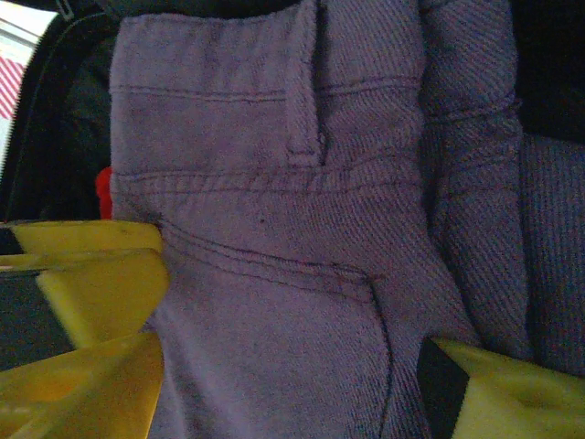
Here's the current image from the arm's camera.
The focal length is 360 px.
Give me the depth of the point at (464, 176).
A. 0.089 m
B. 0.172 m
A.
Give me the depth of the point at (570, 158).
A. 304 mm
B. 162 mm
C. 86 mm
C.
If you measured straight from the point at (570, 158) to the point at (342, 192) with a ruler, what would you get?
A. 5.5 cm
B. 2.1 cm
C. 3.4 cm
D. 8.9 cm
A.
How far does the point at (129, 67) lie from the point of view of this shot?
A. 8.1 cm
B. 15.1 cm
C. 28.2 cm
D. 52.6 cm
B.
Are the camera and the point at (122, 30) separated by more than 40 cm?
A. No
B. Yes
A.
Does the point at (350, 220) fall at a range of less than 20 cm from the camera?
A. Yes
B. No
A.
